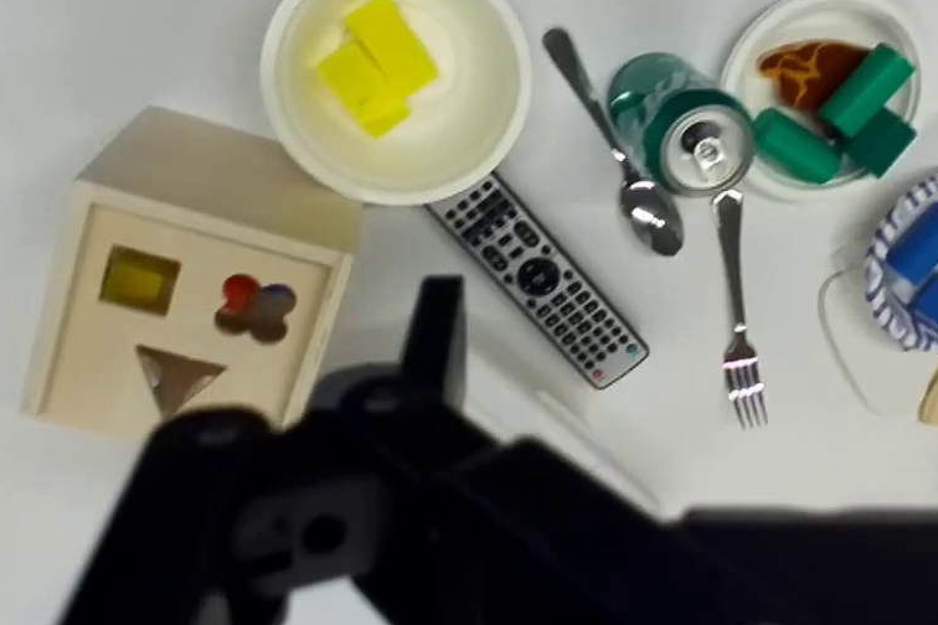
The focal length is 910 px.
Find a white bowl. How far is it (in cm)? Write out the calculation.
Pixel: (433, 156)
Edge pixels: (261, 75), (529, 75)
Span in the image = 529 - 261 = 268 px
Real span: about 15.7 cm
Distance = focal length * real span / span in the image = 910 * 15.7 / 268 = 53.3 cm
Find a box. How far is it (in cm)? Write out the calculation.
Pixel: (207, 243)
Edge pixels: (56, 252), (331, 322)
Span in the image = sqrt((331 - 56)^2 + (322 - 252)^2) = 284 px
Real span: about 14.6 cm
Distance = focal length * real span / span in the image = 910 * 14.6 / 284 = 46.8 cm
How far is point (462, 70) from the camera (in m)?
0.59
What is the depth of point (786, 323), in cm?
69.7
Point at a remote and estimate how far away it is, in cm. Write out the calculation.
Pixel: (488, 221)
Edge pixels: (515, 300), (567, 254)
Span in the image = sqrt((567 - 515)^2 + (300 - 254)^2) = 69 px
Real span: about 4.9 cm
Distance = focal length * real span / span in the image = 910 * 4.9 / 69 = 64.6 cm
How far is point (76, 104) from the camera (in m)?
0.56
